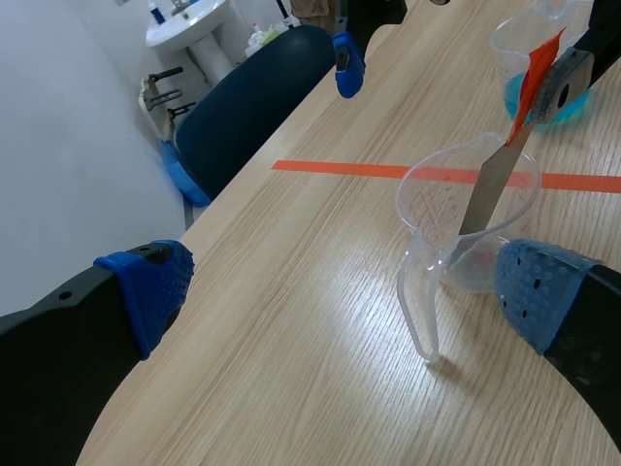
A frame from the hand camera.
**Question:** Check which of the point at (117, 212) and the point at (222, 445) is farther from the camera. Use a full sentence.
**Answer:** Between the point at (222, 445) and the point at (117, 212), the one that lies farther from the camera is the point at (117, 212).

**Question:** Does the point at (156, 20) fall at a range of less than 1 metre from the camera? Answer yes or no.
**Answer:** no

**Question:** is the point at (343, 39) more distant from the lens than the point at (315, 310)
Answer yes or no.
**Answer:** no

